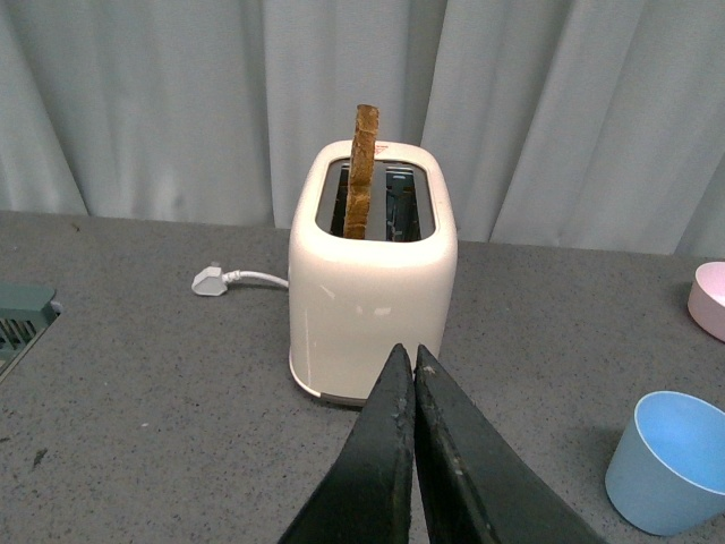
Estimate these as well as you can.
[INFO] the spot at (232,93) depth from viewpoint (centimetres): 55.2
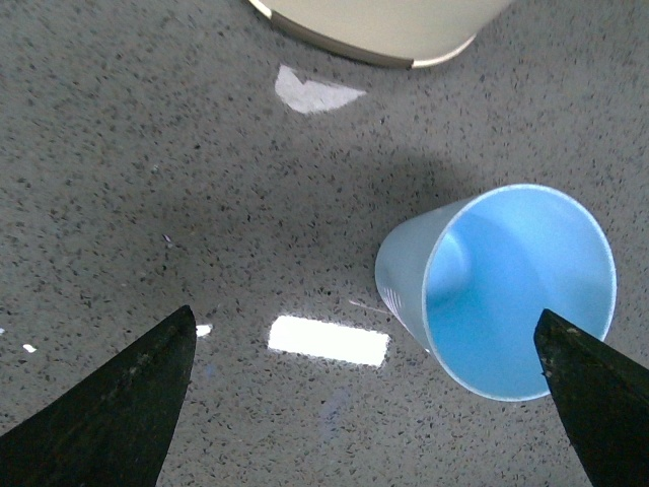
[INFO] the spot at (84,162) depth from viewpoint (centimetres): 18.8
